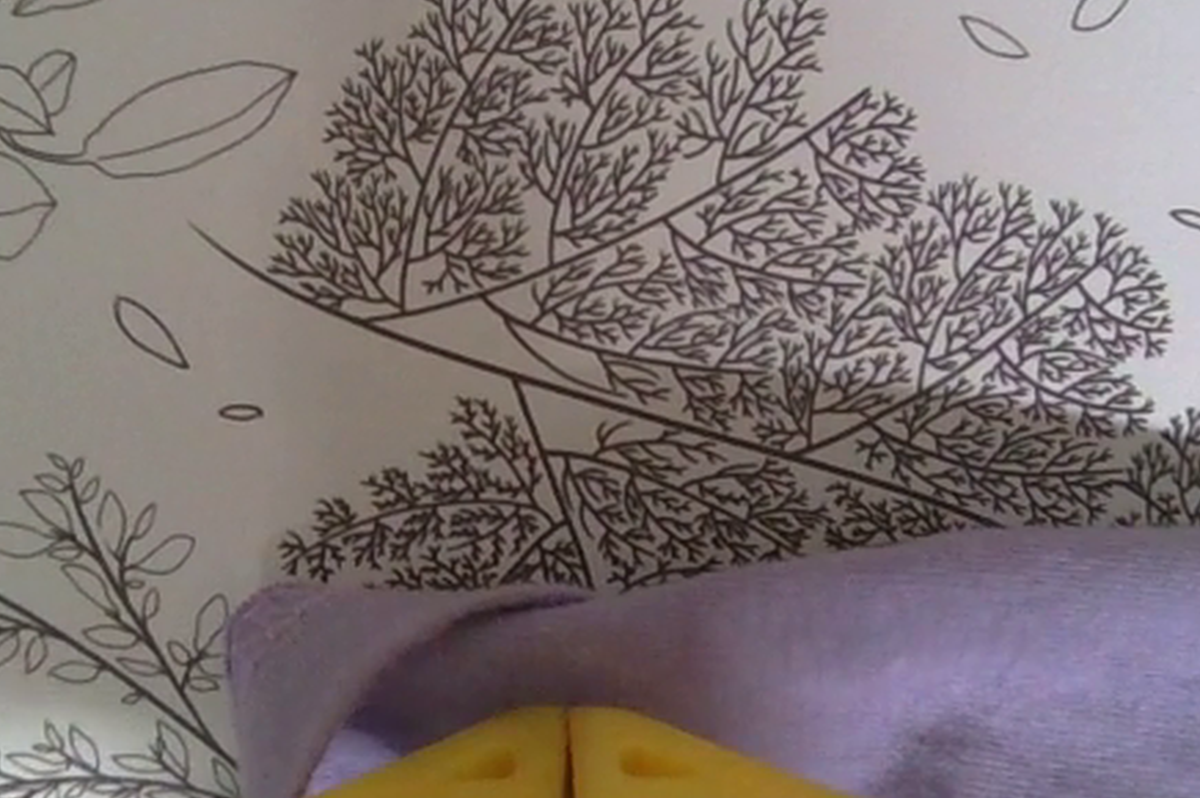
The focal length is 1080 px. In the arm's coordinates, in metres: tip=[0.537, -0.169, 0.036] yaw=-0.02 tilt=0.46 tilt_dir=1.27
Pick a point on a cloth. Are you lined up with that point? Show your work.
Cloth: pixel (1165, 719)
Going straight down, the gripper lands at: (549, 703)
Gap right in the image ~ 0.061 m
Gap up in the image ~ -0.003 m
Image right, in the arm's axes = (cos(yaw), sin(yaw)) = (cos(-0.02), sin(-0.02)) = (1.000, -0.020)
Image up, in the arm's axes = (-sin(yaw), cos(yaw)) = (0.020, 1.000)
Move = gap right * image right + gap up * image up = 0.061 * (1.000, -0.020) + (-0.003) * (0.020, 1.000) = (0.061, -0.004) m
Target = tip + move = (0.537, -0.169) + (0.061, -0.004) = (0.598, -0.173) m
Length of the move = sqrt(0.061**2 + (-0.004)**2) = 0.061 m
Lined up (within 0.02 m)? 0.061 >= 0.02, so no
